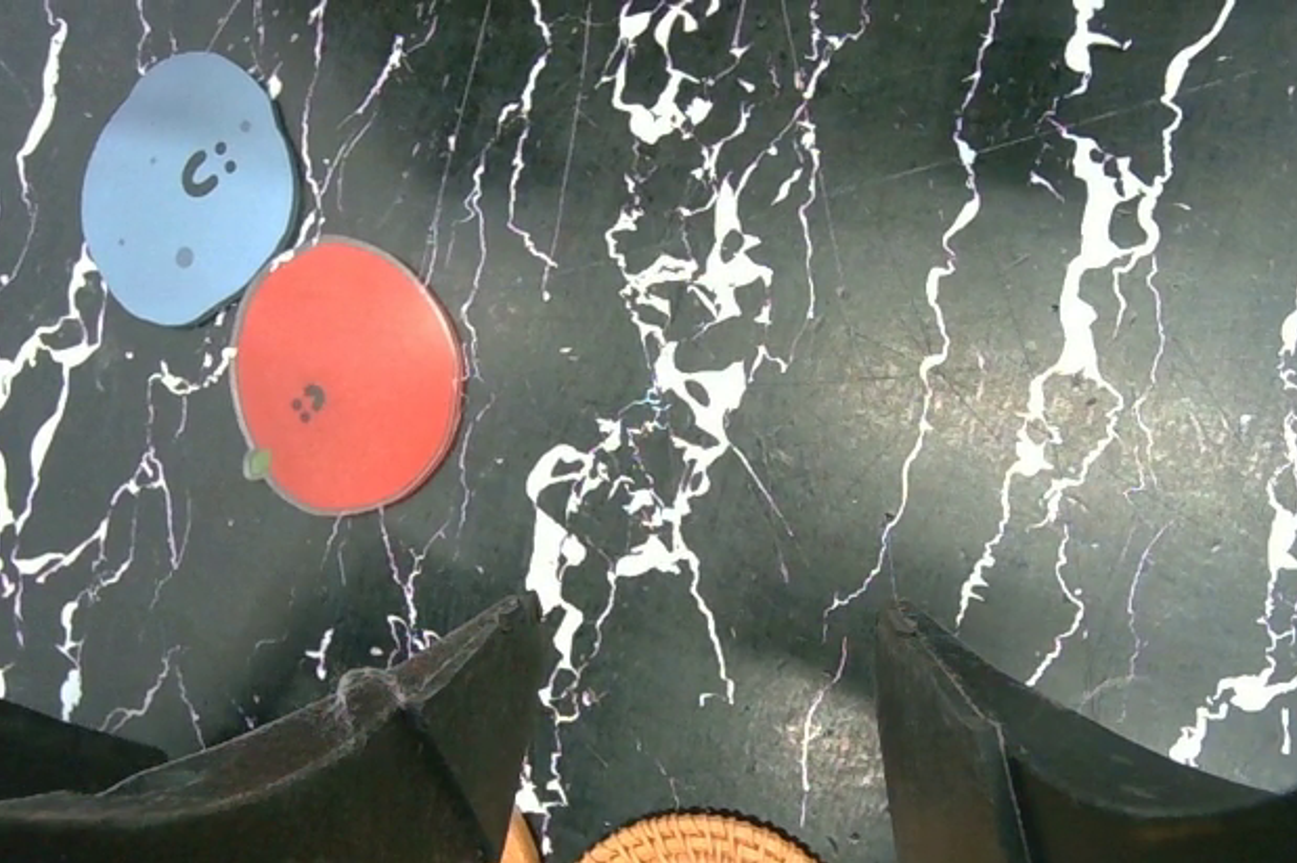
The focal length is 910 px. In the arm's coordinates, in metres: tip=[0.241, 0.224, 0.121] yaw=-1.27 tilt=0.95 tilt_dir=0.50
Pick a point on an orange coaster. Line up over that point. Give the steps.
Orange coaster: at (348, 355)
Where the gripper would land: (814, 592)
Offset right in the picture: about -0.148 m
Offset up in the picture: about 0.074 m
Picture right, in the arm's axes = (cos(yaw), sin(yaw)) = (cos(-1.27), sin(-1.27)) = (0.296, -0.955)
Picture up, in the arm's axes = (-sin(yaw), cos(yaw)) = (0.955, 0.296)
Move = offset right * picture right + offset up * picture up = -0.148 * (0.296, -0.955) + 0.074 * (0.955, 0.296) = (0.027, 0.163) m
New position = tip + move = (0.241, 0.224) + (0.027, 0.163) = (0.268, 0.387) m
Distance to move = sqrt(0.027^2 + 0.163^2) = 0.165 m
Lined up to begin with (within 0.02 m)? 0.165 >= 0.02, so no
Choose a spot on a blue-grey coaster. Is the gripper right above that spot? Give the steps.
Blue-grey coaster: at (193, 189)
Where the gripper would land: (814, 592)
Offset right in the picture: about -0.205 m
Offset up in the picture: about 0.133 m
Picture right, in the arm's axes = (cos(yaw), sin(yaw)) = (cos(-1.27), sin(-1.27)) = (0.296, -0.955)
Picture up, in the arm's axes = (-sin(yaw), cos(yaw)) = (0.955, 0.296)
Move = offset right * picture right + offset up * picture up = -0.205 * (0.296, -0.955) + 0.133 * (0.955, 0.296) = (0.066, 0.235) m
New position = tip + move = (0.241, 0.224) + (0.066, 0.235) = (0.307, 0.459) m
Distance to move = sqrt(0.066^2 + 0.235^2) = 0.244 m
Lined up (within 0.02 m)? 0.244 >= 0.02, so no
